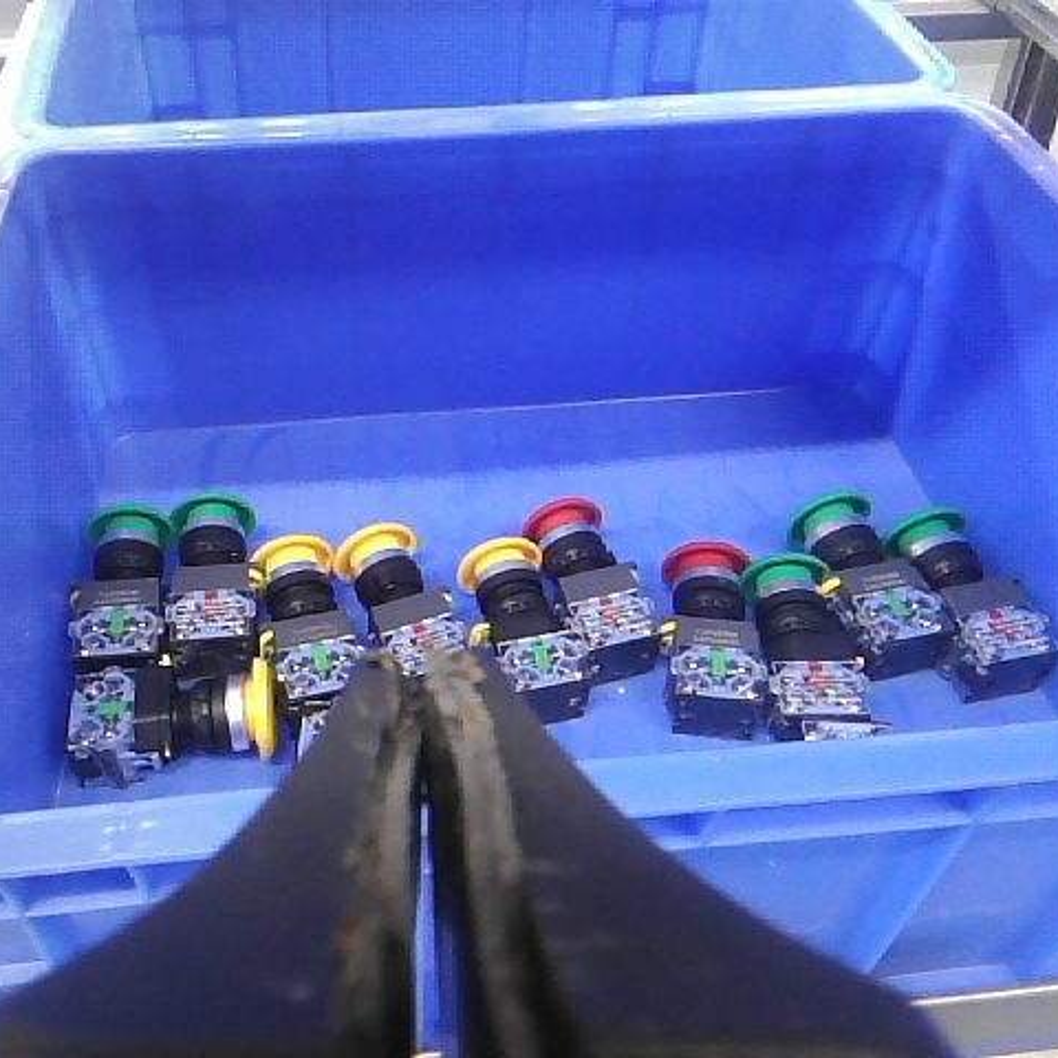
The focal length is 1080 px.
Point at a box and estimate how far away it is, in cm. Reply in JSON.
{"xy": [219, 65], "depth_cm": 74.8}
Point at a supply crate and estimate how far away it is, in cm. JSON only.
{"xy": [704, 318], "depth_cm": 54.0}
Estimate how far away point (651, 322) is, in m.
0.54
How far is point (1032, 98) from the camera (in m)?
1.05
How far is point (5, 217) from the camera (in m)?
0.42
